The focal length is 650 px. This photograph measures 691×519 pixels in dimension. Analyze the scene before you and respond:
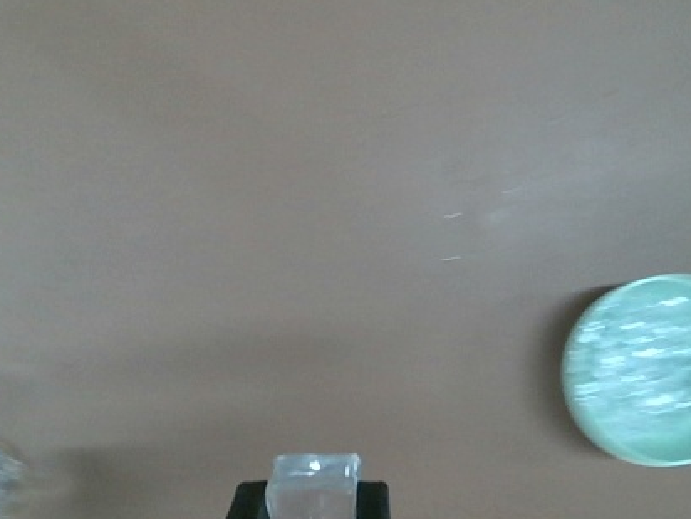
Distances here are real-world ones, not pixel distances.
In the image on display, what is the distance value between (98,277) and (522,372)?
0.350m

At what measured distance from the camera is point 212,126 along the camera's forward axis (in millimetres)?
525

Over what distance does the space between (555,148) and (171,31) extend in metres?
0.319

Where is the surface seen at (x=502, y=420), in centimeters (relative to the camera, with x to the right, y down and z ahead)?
(12.4, 12.8, 50.8)

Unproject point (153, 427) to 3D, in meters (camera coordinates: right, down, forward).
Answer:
(-0.157, 0.138, 0.528)

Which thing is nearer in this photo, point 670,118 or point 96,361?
point 670,118

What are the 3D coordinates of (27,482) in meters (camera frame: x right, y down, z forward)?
(-0.266, 0.187, 0.536)

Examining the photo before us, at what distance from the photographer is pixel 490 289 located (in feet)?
1.669

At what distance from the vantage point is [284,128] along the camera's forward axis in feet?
1.709

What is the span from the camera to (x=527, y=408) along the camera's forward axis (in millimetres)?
506

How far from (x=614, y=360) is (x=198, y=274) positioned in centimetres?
32.9

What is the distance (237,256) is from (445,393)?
0.199 meters

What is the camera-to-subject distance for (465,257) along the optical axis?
20.09 inches

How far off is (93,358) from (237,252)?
0.149 m

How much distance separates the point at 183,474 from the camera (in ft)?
1.727

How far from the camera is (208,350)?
52.5 cm

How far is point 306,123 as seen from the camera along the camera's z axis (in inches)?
20.46

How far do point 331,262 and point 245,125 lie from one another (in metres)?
0.129

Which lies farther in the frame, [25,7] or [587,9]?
[25,7]

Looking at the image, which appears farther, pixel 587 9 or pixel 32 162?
pixel 32 162

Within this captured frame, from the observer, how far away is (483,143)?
1.672ft
